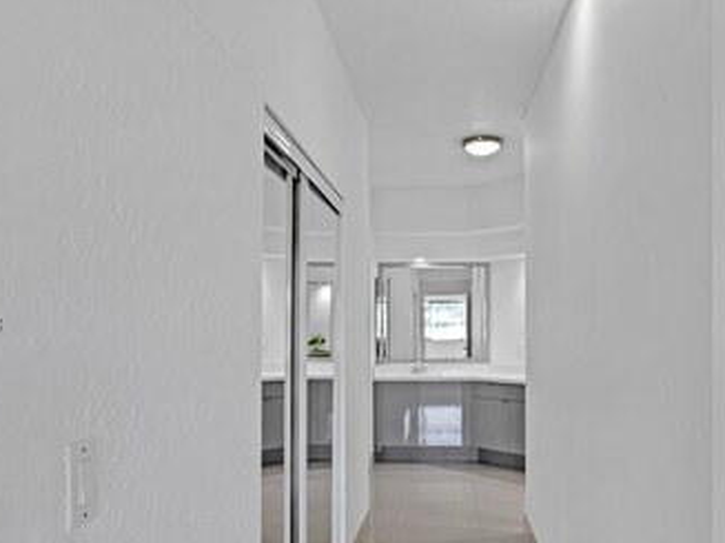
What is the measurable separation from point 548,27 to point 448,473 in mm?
4132

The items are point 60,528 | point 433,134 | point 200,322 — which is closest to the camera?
point 60,528

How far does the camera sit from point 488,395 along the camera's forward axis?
6454mm

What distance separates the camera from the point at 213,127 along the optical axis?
169 cm

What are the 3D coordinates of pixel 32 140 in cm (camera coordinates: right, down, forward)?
(-44, -17, 100)

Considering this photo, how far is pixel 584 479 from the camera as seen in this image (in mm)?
2560

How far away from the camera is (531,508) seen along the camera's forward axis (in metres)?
4.08

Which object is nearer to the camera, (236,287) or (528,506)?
(236,287)

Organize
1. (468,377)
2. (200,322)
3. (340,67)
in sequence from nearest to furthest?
(200,322) < (340,67) < (468,377)

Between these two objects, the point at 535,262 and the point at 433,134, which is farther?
the point at 433,134

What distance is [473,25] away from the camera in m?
3.26

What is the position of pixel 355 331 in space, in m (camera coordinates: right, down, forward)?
(-0.03, 0.35, 3.90)

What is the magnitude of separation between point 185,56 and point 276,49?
0.85 meters

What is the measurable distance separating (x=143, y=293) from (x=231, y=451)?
634mm

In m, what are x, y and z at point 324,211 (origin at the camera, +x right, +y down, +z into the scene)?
(-0.16, -0.27, 3.26)

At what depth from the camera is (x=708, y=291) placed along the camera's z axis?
1.34 metres

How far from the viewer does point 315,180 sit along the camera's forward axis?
2.99 metres

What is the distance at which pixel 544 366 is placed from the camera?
3652mm

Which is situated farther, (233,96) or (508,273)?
(508,273)

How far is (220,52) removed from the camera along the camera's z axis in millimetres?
1748

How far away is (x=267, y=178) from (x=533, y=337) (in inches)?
91.5

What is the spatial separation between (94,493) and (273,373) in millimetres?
1325

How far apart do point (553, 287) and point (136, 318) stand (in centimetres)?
248
